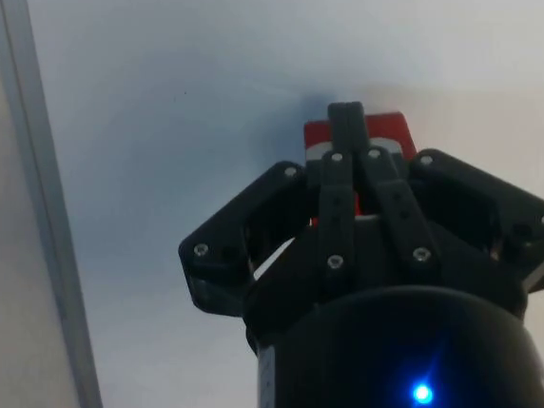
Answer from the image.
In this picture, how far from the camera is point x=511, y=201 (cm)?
The camera is 16.4 centimetres from point x=511, y=201.
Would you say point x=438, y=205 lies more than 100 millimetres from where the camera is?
Yes
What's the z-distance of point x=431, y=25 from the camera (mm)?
I'd estimate 249 millimetres.
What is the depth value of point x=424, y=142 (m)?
That's 0.290 metres.
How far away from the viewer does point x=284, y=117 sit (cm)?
It's 28.0 centimetres away.
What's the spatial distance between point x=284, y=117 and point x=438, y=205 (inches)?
The distance is about 4.5 inches.
